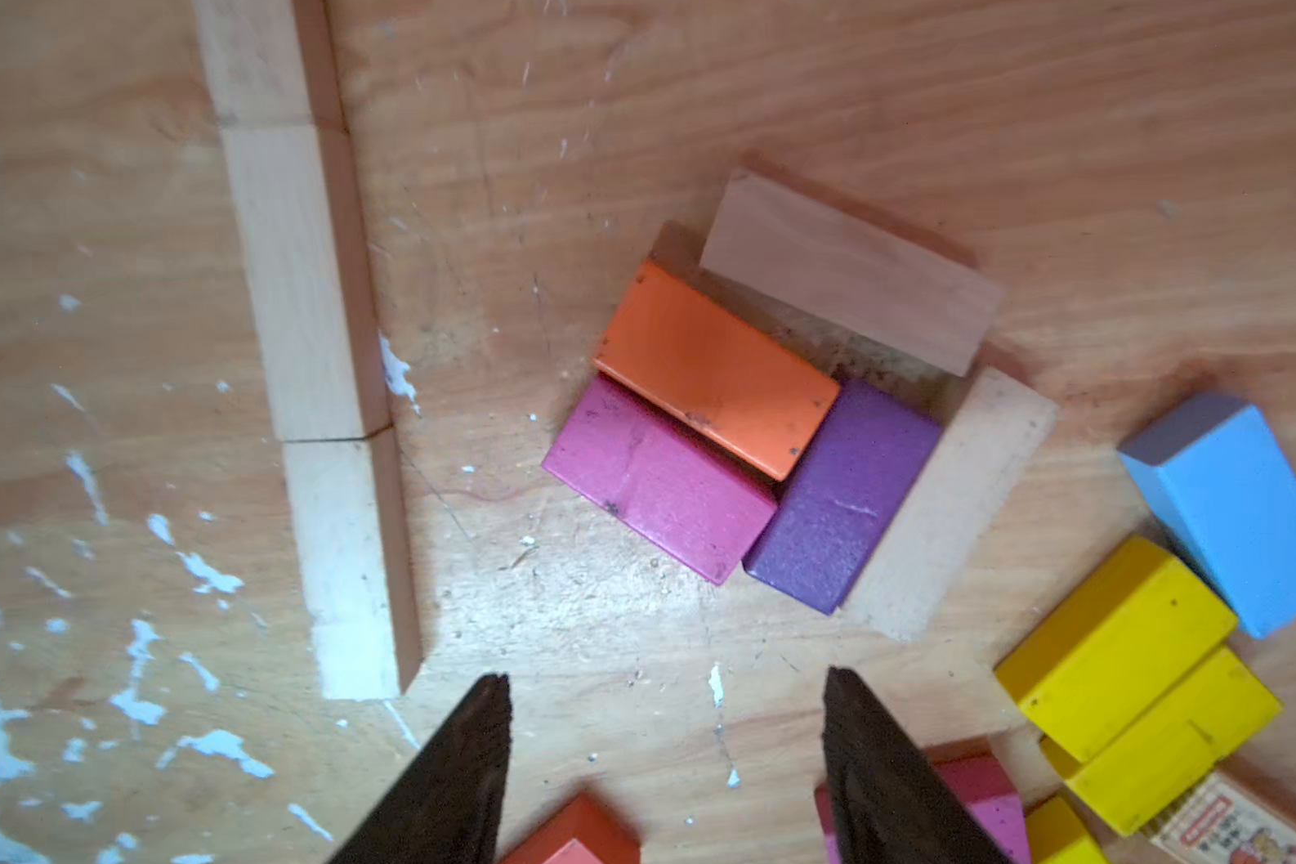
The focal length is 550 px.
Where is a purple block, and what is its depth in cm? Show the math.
Pixel: (843, 498)
Endpoints: (787, 595), (896, 399)
Apparent size = sqrt((896 - 787)^2 + (595 - 399)^2) = 224 px
Physical size ≈ 6.0 cm
Distance = focal length * physical size / apparent size = 550 * 6.0 / 224 = 14.7 cm
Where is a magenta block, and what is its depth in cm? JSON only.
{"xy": [659, 477], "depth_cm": 15.1}
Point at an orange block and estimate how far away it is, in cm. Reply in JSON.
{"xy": [716, 369], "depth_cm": 14.5}
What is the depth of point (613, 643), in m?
0.18
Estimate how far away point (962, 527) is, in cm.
15.3
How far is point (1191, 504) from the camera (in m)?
0.15
